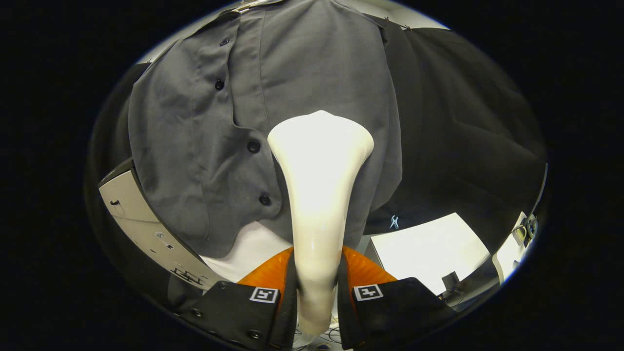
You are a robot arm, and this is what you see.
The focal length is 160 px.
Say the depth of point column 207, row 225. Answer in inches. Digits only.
8.0
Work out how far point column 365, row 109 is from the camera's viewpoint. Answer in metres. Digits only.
0.160
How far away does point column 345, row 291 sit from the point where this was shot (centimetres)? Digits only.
6.7
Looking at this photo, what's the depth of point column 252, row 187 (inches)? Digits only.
7.5
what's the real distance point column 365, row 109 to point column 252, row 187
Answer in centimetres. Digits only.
17.4
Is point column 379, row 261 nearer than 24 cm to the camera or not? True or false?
false
